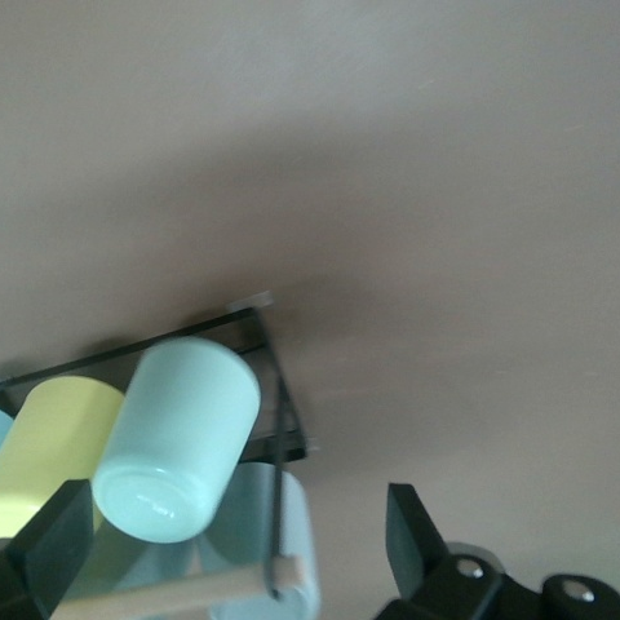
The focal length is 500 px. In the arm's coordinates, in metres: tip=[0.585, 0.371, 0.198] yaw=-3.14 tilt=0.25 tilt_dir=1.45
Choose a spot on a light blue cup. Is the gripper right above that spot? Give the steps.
Light blue cup: at (189, 412)
Going straight down, the gripper lands at: (267, 292)
Gap right in the image ≈ -0.032 m
Gap up in the image ≈ -0.016 m
Image right, in the arm's axes = (cos(yaw), sin(yaw)) = (cos(-3.14), sin(-3.14)) = (-1.000, -0.002)
Image up, in the arm's axes = (-sin(yaw), cos(yaw)) = (0.002, -1.000)
Move = gap right × image right + gap up × image up = -0.032 × (-1.000, -0.002) + (-0.016) × (0.002, -1.000) = (0.032, 0.016) m
Goal = tip + move = (0.585, 0.371) + (0.032, 0.016) = (0.617, 0.387) m
Length of the move = √(0.032² + 0.016²) = 0.036 m
Lined up (within 0.02 m)? 0.036 ≥ 0.02, so no
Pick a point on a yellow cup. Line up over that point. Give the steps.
Yellow cup: at (57, 438)
Going straight down, the gripper lands at: (267, 292)
Gap right in the image ≈ -0.101 m
Gap up in the image ≈ -0.034 m
Image right, in the arm's axes = (cos(yaw), sin(yaw)) = (cos(-3.14), sin(-3.14)) = (-1.000, -0.002)
Image up, in the arm's axes = (-sin(yaw), cos(yaw)) = (0.002, -1.000)
Move = gap right × image right + gap up × image up = -0.101 × (-1.000, -0.002) + (-0.034) × (0.002, -1.000) = (0.101, 0.034) m
Goal = tip + move = (0.585, 0.371) + (0.101, 0.034) = (0.686, 0.405) m
Length of the move = √(0.101² + 0.034²) = 0.107 m
Lined up before moving (within 0.02 m)? 0.107 ≥ 0.02, so no
